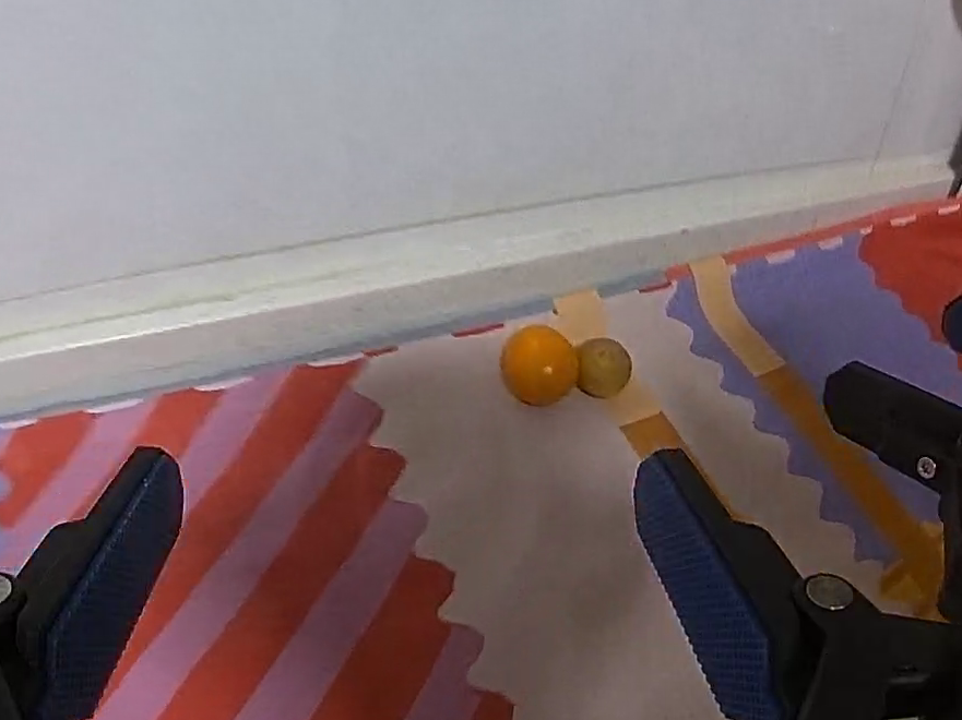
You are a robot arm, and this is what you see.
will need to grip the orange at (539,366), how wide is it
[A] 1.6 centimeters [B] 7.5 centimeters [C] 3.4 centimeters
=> [C] 3.4 centimeters
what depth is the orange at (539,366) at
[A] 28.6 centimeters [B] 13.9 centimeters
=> [A] 28.6 centimeters
